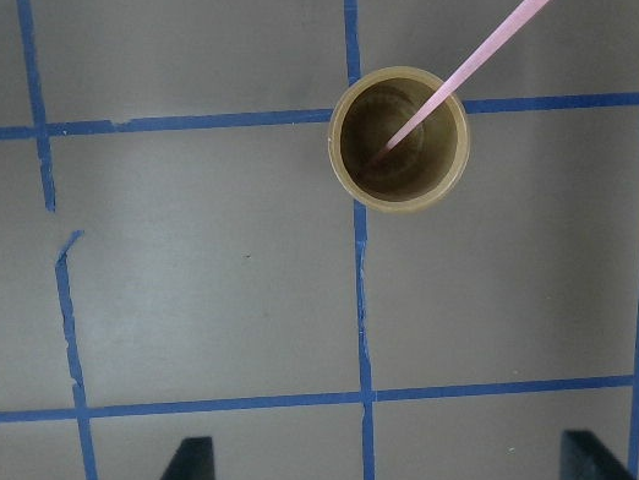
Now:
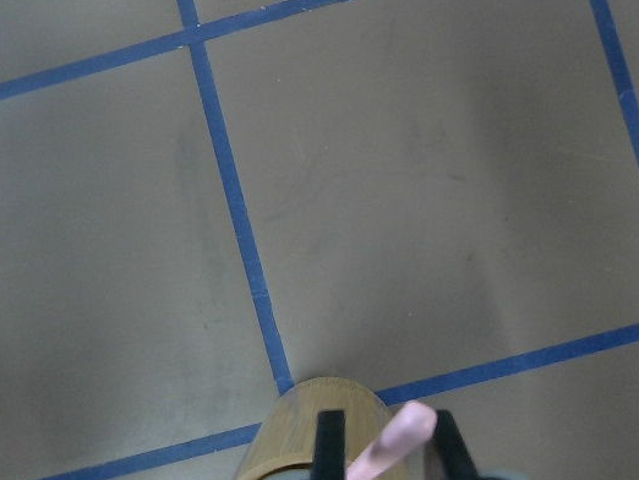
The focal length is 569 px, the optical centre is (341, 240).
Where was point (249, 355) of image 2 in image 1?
[332, 54]
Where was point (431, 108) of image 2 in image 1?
out of view
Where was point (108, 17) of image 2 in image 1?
out of view
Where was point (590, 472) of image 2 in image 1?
[555, 191]
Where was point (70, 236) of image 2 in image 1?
out of view
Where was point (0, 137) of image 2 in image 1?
out of view
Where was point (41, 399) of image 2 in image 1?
[162, 55]
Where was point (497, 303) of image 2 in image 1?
[525, 54]
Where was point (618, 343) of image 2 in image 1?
[601, 104]
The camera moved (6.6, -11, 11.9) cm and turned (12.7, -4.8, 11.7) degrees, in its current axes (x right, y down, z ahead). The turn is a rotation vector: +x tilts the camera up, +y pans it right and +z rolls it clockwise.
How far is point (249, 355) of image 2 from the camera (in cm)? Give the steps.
In image 1: (332, 54)
Lens distortion: small
Corrected for the turn = (332, 54) rotated by (-12.7, 4.8, -11.7) degrees = (356, 186)
Shift in y = 186 - 355 = -169 px
Pixels from centre = 186 - 240 = -54 px
Depth = (focal length * move down - pixels from centre * move ahead) / shift = (569 * (-11) - (-54) * 11.9) / (-169) = (-6259 - (-642.6)) / (-169) = -5616.4 / (-169) = 33.2 cm
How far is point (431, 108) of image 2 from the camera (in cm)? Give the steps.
In image 1: out of view, so can't triangulate
Depth ~ 33.4 cm
